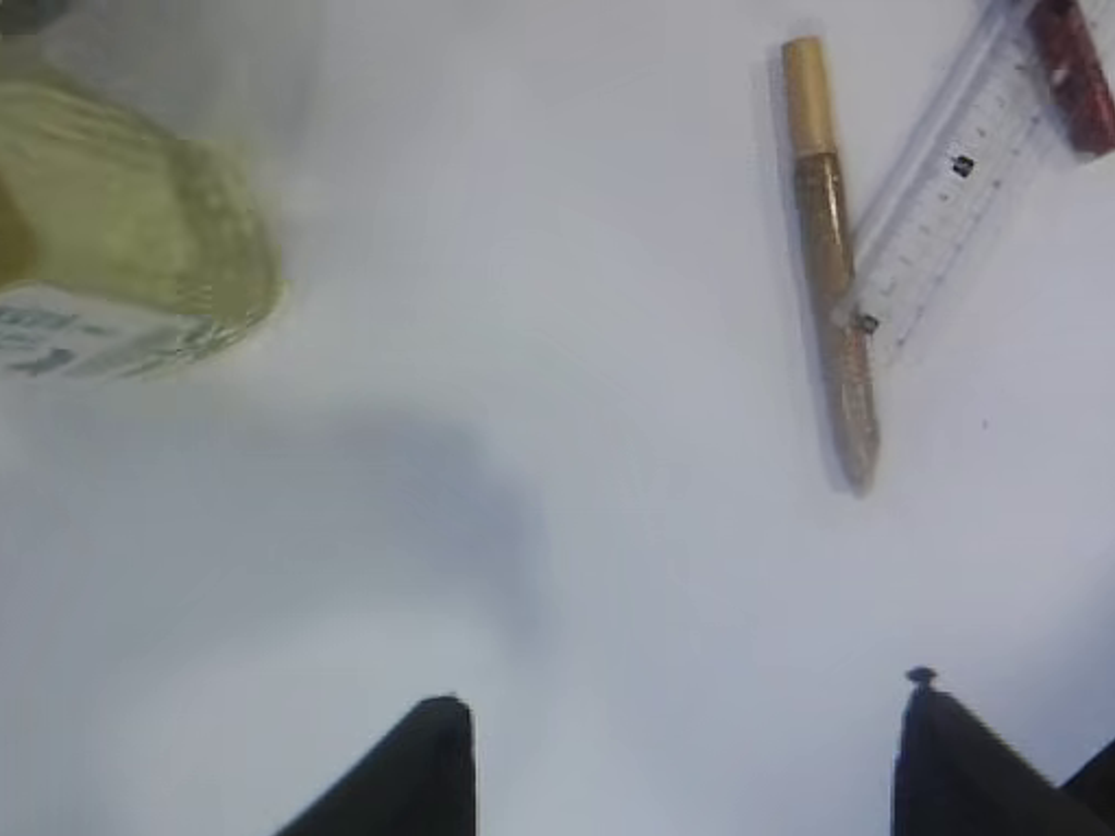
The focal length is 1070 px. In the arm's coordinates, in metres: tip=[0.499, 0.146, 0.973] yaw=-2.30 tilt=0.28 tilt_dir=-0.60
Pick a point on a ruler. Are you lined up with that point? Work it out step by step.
Ruler: pixel (987, 129)
Spot straight below the gripper: (702, 535)
Offset right in the image ≈ 0.081 m
Offset up in the image ≈ 0.118 m
Image right, in the arm's axes = (cos(yaw), sin(yaw)) = (cos(-2.30), sin(-2.30)) = (-0.666, -0.746)
Image up, in the arm's axes = (-sin(yaw), cos(yaw)) = (0.746, -0.666)
Move = offset right · image right + offset up · image up = 0.081 · (-0.666, -0.746) + 0.118 · (0.746, -0.666) = (0.034, -0.139) m
New position = tip + move = (0.499, 0.146) + (0.034, -0.139) = (0.533, 0.007) m
Length of the move = √(0.034² + (-0.139)²) = 0.143 m
Lined up (within 0.02 m)? 0.143 ≥ 0.02, so no
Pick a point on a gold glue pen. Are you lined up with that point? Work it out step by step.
Gold glue pen: pixel (828, 249)
Spot straight below the gripper: (702, 535)
Offset right in the image ≈ 0.036 m
Offset up in the image ≈ 0.083 m
Image right, in the arm's axes = (cos(yaw), sin(yaw)) = (cos(-2.30), sin(-2.30)) = (-0.666, -0.746)
Image up, in the arm's axes = (-sin(yaw), cos(yaw)) = (0.746, -0.666)
Move = offset right · image right + offset up · image up = 0.036 · (-0.666, -0.746) + 0.083 · (0.746, -0.666) = (0.038, -0.082) m
New position = tip + move = (0.499, 0.146) + (0.038, -0.082) = (0.537, 0.064) m
Length of the move = √(0.038² + (-0.082)²) = 0.090 m
Lined up (within 0.02 m)? 0.090 ≥ 0.02, so no
